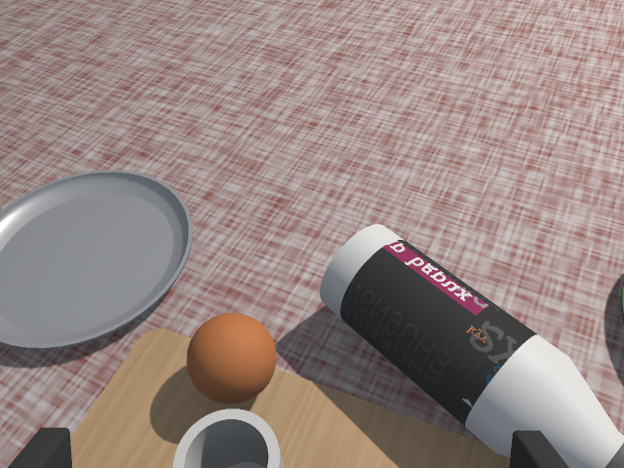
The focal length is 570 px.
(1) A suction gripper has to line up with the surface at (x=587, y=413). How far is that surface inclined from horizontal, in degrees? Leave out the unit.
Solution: 24
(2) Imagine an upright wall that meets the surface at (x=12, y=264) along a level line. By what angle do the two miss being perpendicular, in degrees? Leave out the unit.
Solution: 0
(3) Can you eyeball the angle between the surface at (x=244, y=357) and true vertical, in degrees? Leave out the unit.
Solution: 52
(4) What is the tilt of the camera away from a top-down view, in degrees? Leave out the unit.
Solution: 42
